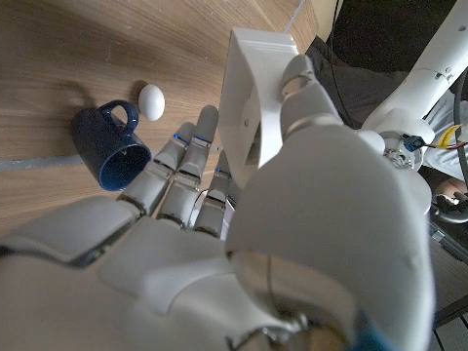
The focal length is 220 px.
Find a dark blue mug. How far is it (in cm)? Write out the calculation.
Location: (101, 130)
Endpoints: (81, 156), (138, 138)
Size in pixels = √((138 - 81)² + (156 - 138)²) = 60 px
Physical size ≈ 8.2 cm
Distance = focal length · physical size / size in pixels = 220 · 8.2 / 60 = 30.1 cm
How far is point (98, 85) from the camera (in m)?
0.325
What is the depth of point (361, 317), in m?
0.047
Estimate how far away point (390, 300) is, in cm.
4.6
